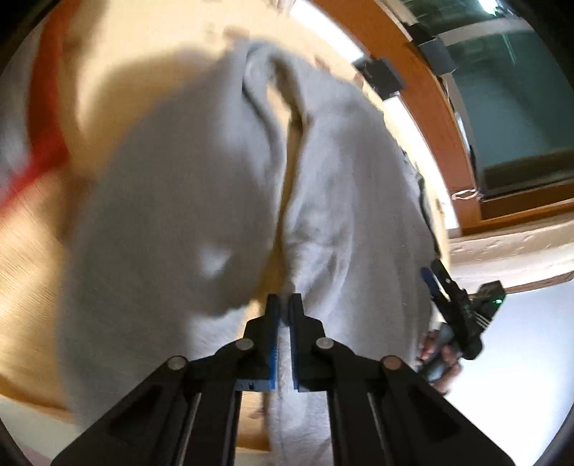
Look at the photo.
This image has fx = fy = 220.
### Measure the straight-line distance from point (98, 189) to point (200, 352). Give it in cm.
Best guess: 10.2 cm.

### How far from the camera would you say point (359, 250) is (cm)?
20.6 cm from the camera.

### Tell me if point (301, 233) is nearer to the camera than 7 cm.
No

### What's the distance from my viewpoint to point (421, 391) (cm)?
I'd estimate 4.7 cm.

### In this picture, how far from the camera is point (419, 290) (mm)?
306 mm, roughly.

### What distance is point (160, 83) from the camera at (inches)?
The depth is 4.1 in.

